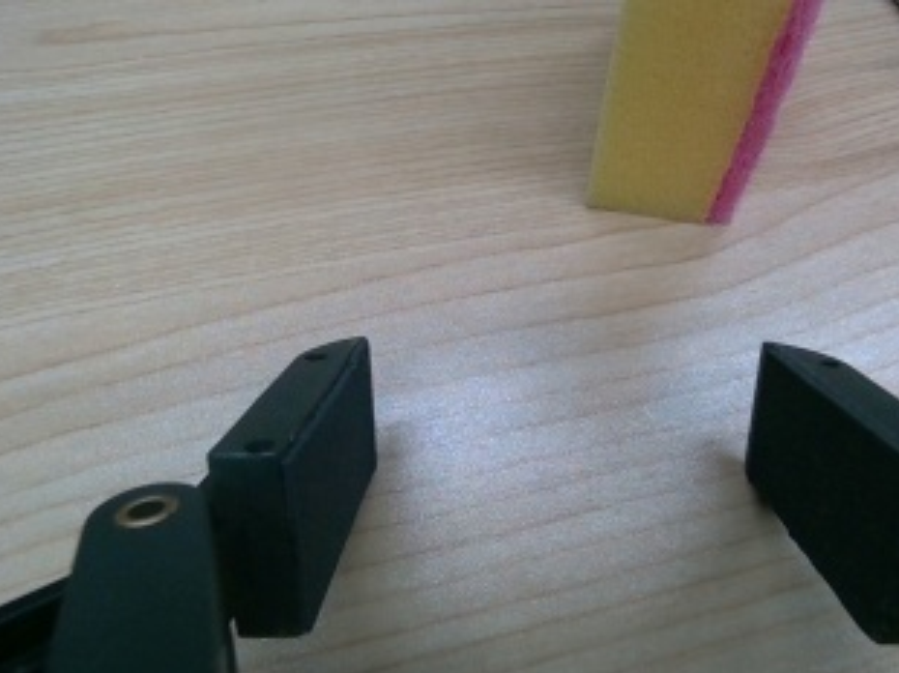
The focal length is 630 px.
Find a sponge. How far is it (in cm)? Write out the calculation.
Position in the image: (700, 100)
Opposite edges: (606, 85), (774, 116)
Size in the image = sqrt((774 - 606)^2 + (116 - 85)^2) = 171 px
True size ≈ 3.0 cm
Distance = focal length * true size / size in the image = 630 * 3.0 / 171 = 11.1 cm
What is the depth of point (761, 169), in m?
0.142
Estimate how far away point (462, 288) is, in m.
0.126
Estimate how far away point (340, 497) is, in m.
0.079
